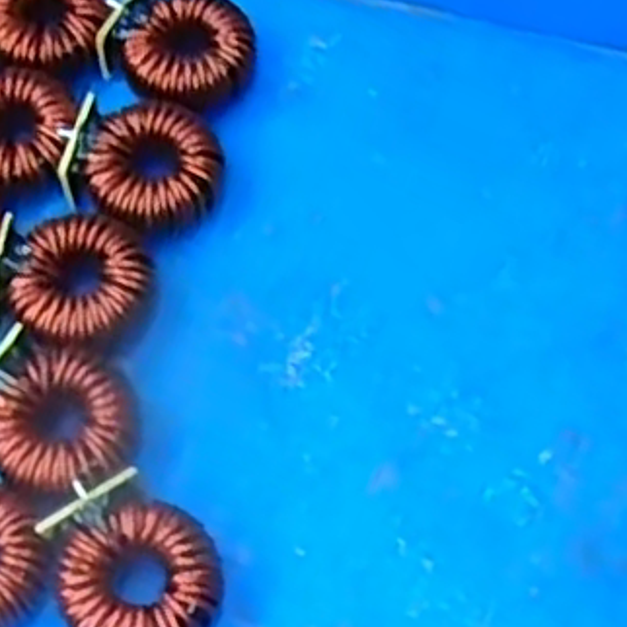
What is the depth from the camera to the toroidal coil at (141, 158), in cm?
31.0
